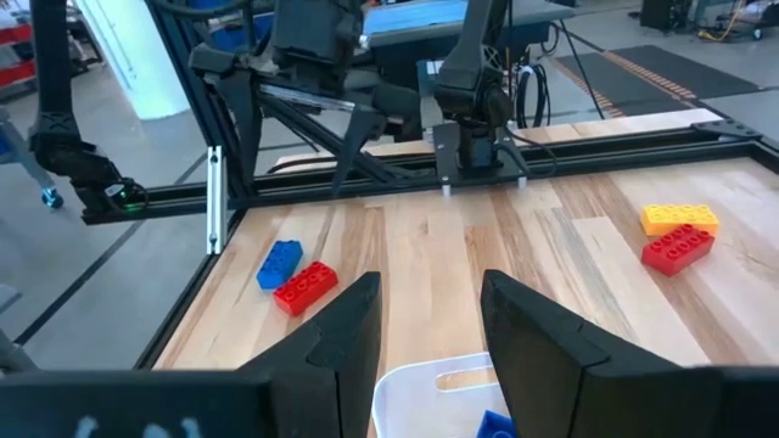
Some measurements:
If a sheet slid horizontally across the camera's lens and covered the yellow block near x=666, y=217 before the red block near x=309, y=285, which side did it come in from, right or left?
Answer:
Right.
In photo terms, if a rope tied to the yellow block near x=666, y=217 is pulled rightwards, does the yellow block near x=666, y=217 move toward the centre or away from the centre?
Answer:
Away from the centre.
